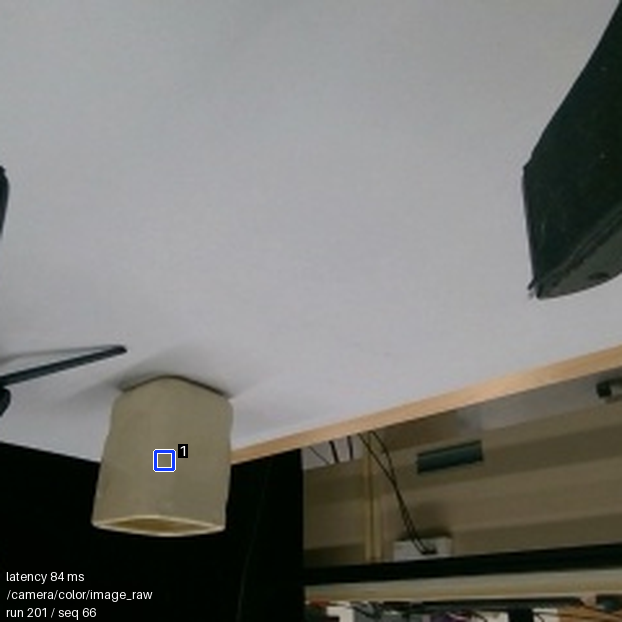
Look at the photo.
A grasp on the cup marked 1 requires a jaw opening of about 3.9 inches.
